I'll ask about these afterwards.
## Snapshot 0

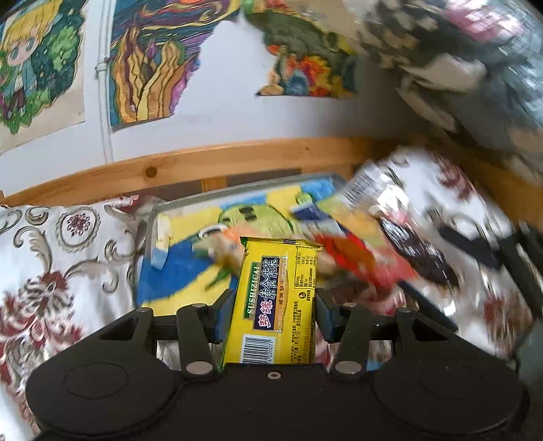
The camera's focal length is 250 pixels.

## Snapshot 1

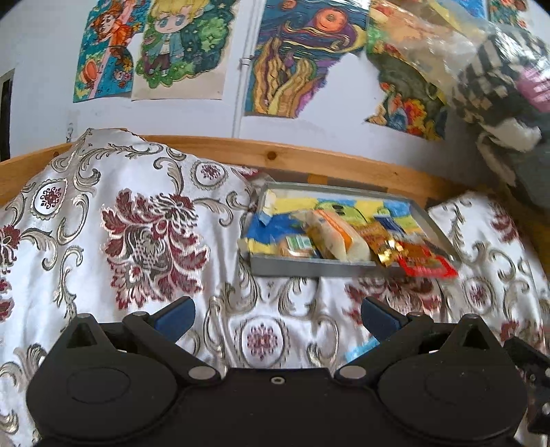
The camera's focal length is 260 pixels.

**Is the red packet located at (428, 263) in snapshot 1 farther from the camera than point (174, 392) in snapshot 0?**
Yes

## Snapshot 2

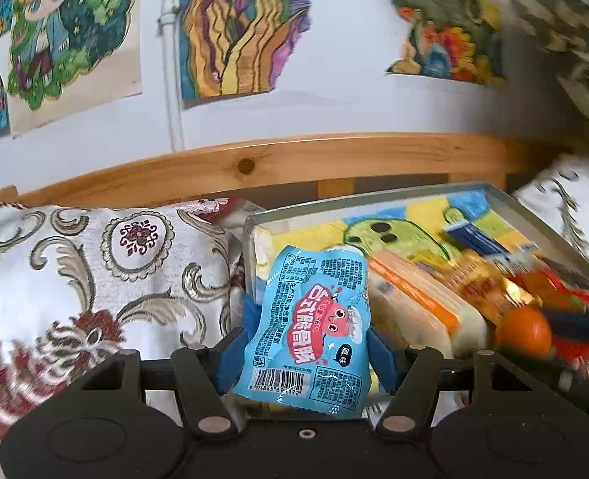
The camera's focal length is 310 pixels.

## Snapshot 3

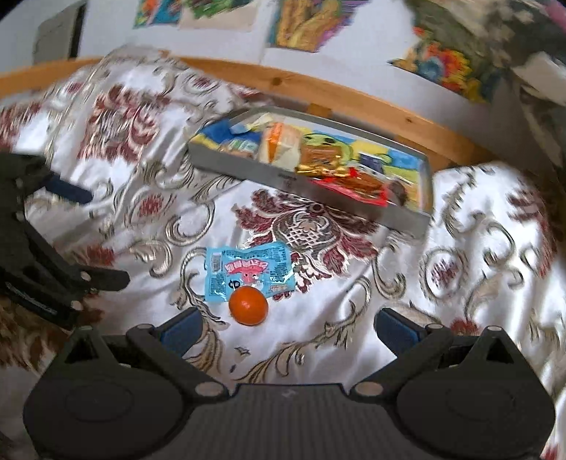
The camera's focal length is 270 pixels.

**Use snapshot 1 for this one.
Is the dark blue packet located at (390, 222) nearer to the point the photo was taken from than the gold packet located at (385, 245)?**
No

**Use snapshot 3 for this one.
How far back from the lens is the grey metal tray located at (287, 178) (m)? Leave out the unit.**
0.33

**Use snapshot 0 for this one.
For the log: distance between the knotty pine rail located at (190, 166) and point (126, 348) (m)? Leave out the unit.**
0.38

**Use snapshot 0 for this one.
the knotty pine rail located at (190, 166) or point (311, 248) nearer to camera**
point (311, 248)

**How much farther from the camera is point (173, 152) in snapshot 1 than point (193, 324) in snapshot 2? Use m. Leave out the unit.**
0.17

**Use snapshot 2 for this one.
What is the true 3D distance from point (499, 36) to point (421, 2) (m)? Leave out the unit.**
0.16

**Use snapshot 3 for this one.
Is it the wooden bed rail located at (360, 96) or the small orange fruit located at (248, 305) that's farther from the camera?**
wooden bed rail

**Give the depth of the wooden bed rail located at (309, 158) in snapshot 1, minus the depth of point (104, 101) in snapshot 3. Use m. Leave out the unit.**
0.18

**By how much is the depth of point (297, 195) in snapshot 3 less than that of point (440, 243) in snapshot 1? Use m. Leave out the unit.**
0.07

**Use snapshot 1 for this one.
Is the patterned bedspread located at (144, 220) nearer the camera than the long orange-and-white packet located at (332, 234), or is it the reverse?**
patterned bedspread

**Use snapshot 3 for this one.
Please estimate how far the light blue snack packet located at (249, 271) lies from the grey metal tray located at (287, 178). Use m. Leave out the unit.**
0.13

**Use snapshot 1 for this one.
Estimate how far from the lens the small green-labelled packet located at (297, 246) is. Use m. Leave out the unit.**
0.38

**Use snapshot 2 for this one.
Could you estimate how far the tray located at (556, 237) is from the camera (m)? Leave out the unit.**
0.27

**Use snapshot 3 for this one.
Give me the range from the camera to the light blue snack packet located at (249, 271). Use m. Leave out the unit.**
0.27

